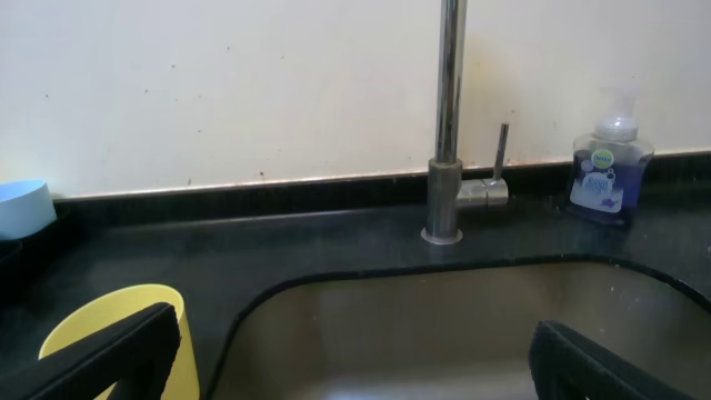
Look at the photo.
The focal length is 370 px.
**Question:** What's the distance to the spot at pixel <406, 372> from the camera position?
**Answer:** 449 millimetres.

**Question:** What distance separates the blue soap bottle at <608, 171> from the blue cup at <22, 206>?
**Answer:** 690 millimetres.

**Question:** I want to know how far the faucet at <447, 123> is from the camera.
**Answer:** 383 millimetres.

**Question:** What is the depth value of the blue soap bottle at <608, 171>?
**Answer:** 434 millimetres.

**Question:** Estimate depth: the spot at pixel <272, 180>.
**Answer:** 497 millimetres.

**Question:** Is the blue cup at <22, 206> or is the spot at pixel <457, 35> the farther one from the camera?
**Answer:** The blue cup at <22, 206>.

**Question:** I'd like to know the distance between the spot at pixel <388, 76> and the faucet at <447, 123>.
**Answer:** 117 millimetres.

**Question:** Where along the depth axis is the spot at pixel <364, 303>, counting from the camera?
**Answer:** 408 millimetres.

